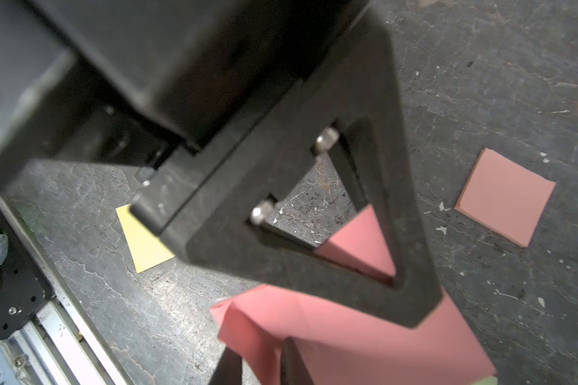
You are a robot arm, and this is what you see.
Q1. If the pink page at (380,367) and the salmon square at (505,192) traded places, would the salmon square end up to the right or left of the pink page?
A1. Left.

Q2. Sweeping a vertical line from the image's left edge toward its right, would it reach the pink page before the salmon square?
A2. Yes.

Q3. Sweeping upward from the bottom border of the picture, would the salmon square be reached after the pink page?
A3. Yes.

